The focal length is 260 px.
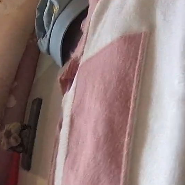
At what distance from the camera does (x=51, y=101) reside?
495mm

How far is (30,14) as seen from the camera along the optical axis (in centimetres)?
80.4

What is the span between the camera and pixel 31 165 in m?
0.511

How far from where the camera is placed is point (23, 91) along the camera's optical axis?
77.2 centimetres

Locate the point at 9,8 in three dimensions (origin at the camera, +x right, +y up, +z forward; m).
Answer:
(-0.274, 0.289, 0.806)

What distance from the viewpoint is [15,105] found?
756 mm

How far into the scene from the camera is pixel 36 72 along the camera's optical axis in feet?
2.431

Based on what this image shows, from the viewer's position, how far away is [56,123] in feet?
1.392

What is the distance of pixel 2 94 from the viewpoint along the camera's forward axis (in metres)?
0.737

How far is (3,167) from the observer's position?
0.676 meters
